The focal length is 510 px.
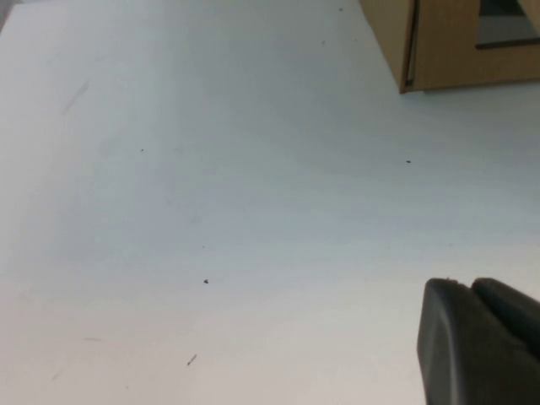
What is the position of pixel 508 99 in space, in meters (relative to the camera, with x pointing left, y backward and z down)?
(-0.194, -0.411, -0.088)

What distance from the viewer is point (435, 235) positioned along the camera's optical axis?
30.3 cm

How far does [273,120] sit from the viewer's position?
41.3 cm

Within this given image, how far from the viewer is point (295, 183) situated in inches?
13.77

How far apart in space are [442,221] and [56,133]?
30.6 centimetres

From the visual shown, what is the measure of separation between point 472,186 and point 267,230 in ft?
0.45

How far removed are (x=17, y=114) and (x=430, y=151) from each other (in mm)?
345

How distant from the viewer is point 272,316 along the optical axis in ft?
0.88

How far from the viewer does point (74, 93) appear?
18.52 inches

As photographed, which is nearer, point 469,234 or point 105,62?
point 469,234

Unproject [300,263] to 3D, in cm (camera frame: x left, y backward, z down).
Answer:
(-2.1, -29.4, 3.1)

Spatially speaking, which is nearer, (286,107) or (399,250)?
(399,250)

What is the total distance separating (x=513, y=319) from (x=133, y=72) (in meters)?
0.46

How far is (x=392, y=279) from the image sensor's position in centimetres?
28.0

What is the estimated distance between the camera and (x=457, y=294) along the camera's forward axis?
0.11 meters

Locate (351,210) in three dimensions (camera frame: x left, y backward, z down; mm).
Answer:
(-55, -325, 1)

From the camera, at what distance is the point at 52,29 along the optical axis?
58.9 cm

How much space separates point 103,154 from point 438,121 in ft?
0.85

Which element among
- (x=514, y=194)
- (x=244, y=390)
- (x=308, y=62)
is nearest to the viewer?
(x=244, y=390)

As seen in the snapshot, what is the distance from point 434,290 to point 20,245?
0.28 meters

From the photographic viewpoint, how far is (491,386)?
7.0 centimetres

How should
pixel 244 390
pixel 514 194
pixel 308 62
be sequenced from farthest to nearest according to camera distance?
pixel 308 62 > pixel 514 194 > pixel 244 390

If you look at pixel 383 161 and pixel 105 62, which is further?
pixel 105 62
